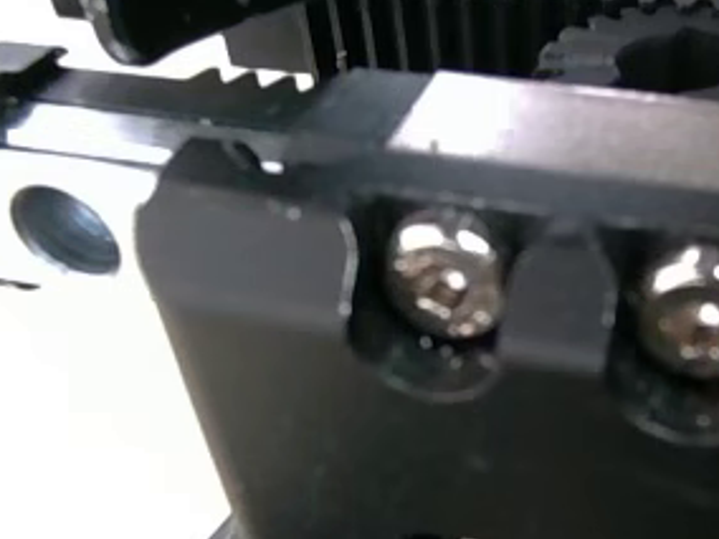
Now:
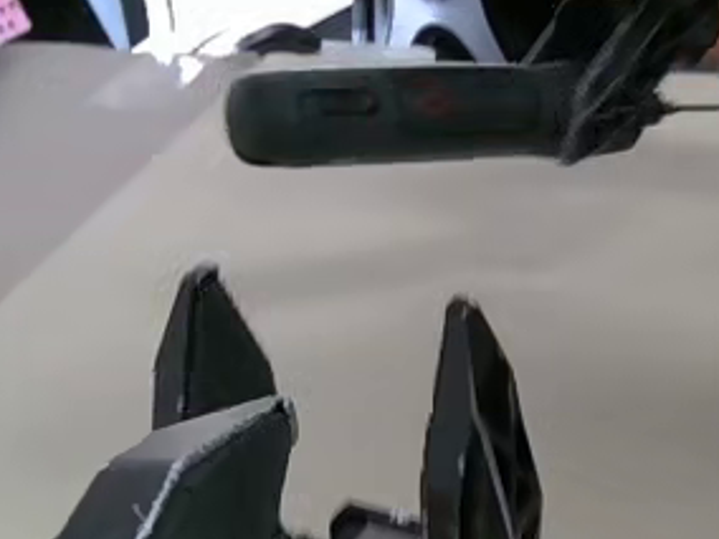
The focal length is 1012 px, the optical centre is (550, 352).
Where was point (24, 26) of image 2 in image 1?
out of view
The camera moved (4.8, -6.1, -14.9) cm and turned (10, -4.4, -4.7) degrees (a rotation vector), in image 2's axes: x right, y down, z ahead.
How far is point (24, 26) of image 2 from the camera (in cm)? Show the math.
In image 1: out of view, so can't triangulate
Depth ≈ 103.3 cm
